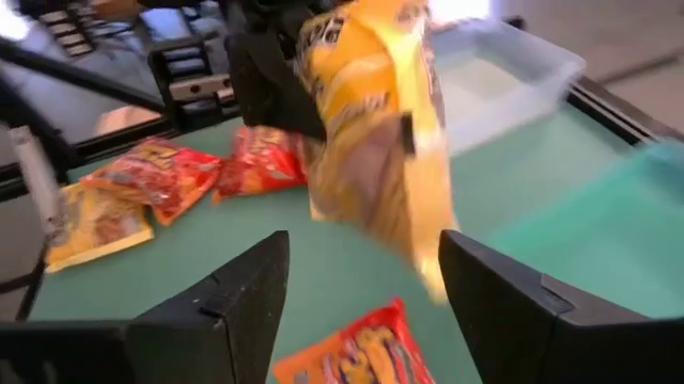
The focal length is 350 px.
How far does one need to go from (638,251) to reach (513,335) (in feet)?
1.16

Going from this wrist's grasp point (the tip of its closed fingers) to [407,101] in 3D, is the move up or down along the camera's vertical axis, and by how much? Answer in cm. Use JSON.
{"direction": "up", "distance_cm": 5.5}

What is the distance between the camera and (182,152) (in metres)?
0.49

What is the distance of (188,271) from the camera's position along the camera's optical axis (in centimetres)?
39.7

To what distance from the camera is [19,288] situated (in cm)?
42.1

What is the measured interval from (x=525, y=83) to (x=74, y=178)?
688 mm

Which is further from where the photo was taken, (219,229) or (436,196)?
(219,229)

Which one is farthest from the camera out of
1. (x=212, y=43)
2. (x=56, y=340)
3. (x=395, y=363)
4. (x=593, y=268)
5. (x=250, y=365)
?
(x=593, y=268)

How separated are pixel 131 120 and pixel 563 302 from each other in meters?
0.71

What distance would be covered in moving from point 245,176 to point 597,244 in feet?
1.29

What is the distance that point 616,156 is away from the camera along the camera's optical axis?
1.318 feet

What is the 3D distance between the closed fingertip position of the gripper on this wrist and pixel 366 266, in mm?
262

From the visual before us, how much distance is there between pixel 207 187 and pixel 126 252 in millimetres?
126

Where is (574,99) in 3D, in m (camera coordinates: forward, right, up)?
(0.462, 0.310, 0.123)

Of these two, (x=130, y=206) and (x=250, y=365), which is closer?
(x=250, y=365)

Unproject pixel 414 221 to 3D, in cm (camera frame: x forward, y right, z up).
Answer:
(14.7, 3.0, -1.2)

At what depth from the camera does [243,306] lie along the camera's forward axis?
0.07 metres

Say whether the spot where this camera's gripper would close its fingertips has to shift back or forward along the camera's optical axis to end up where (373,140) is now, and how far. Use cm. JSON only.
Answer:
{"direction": "forward", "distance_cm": 4.3}

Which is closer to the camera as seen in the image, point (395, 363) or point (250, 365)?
point (250, 365)

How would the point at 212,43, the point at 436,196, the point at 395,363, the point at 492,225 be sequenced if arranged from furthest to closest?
the point at 492,225 > the point at 395,363 > the point at 212,43 > the point at 436,196

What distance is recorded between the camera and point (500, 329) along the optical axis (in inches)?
2.94

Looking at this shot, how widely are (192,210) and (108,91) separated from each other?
0.22 metres

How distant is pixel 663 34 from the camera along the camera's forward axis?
2.03 m

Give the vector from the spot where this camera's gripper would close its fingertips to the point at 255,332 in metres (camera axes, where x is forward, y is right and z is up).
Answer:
(-0.033, -0.029, -0.012)

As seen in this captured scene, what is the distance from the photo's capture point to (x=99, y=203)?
0.45 m

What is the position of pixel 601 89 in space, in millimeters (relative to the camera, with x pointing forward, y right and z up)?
(460, 345, 137)

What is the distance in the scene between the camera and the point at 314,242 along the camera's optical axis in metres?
0.39
